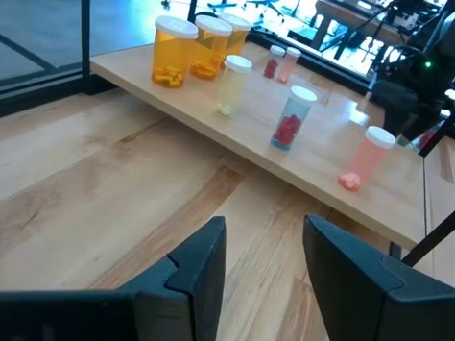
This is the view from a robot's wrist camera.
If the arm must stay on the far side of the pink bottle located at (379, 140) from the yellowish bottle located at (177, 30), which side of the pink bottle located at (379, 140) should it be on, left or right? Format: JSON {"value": "right"}
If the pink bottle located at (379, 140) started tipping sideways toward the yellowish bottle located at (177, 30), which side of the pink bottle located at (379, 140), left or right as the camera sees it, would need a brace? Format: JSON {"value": "left"}
